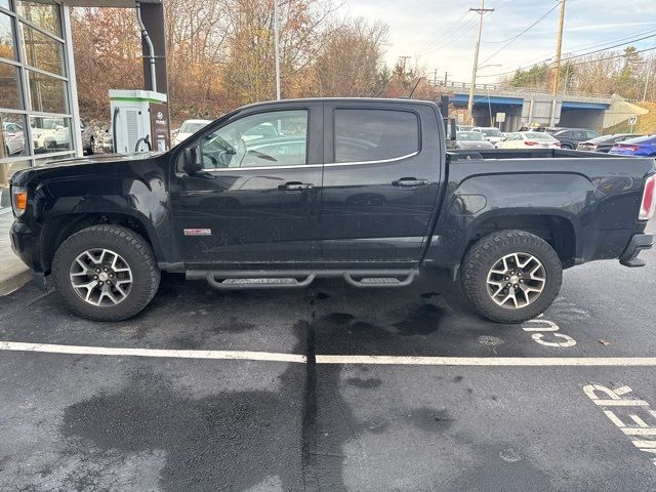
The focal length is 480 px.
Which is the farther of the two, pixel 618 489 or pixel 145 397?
pixel 145 397

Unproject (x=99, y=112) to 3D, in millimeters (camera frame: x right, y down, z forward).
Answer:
(-14824, -8695, 31438)

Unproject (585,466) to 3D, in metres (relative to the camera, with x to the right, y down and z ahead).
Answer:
(1.39, 1.19, 2.61)

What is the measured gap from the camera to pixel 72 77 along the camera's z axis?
11695 mm

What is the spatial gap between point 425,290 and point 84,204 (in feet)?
11.5

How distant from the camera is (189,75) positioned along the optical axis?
36750 mm

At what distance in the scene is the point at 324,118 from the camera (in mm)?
4188

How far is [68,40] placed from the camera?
37.7ft

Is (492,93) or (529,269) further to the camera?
(492,93)

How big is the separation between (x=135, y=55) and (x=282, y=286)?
33651 millimetres

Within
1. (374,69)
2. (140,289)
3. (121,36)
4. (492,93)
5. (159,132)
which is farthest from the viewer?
(492,93)

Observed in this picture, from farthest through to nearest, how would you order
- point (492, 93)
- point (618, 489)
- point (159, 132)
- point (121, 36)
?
point (492, 93) > point (121, 36) > point (159, 132) > point (618, 489)

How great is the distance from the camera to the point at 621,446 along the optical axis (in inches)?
109

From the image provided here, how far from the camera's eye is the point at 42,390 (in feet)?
10.7

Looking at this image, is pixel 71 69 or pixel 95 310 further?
pixel 71 69

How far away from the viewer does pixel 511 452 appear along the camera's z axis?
8.89 feet

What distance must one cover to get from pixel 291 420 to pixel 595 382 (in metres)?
2.22

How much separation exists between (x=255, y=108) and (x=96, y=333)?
2364 millimetres

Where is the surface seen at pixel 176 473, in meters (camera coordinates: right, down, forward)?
(-0.78, 1.17, 2.50)

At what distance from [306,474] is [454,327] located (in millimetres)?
2342

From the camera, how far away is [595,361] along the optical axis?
383cm

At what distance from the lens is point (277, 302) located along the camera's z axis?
490 cm

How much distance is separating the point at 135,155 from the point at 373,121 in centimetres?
239
